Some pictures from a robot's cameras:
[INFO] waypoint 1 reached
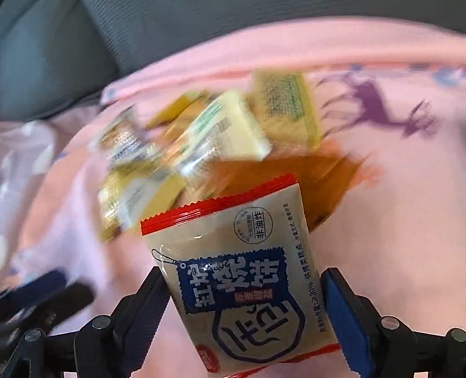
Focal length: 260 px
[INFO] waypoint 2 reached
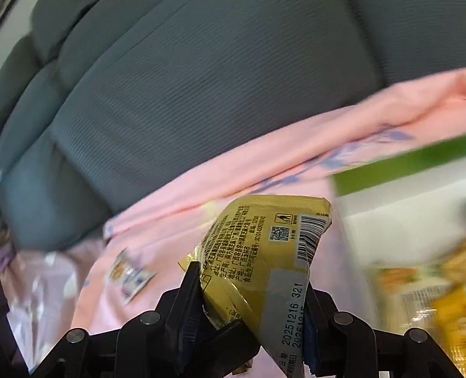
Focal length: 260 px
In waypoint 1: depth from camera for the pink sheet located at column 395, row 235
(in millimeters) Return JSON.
{"estimate_mm": 133}
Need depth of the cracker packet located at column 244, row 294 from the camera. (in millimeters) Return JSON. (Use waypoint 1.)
{"estimate_mm": 97}
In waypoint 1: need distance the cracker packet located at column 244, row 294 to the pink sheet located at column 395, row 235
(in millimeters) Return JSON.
{"estimate_mm": 102}
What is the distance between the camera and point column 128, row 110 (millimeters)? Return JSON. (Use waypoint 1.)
{"estimate_mm": 253}
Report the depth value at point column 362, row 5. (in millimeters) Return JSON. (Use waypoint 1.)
{"estimate_mm": 227}
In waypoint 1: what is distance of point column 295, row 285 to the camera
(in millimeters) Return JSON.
{"estimate_mm": 96}
